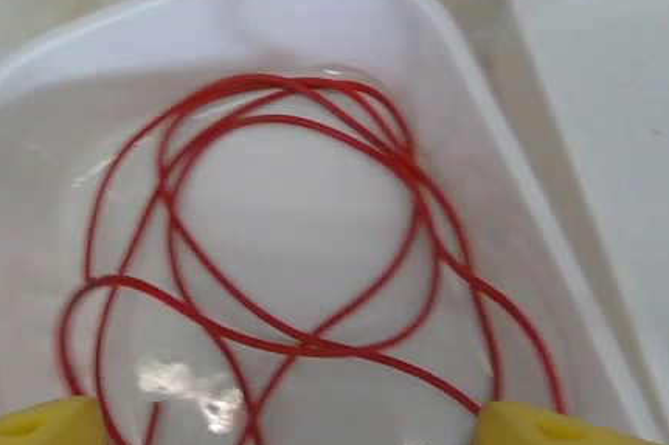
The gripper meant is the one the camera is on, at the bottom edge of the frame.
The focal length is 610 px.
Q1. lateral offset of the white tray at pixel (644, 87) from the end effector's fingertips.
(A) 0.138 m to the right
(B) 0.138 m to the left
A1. A

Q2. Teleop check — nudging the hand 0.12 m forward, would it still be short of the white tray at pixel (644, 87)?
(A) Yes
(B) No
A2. A

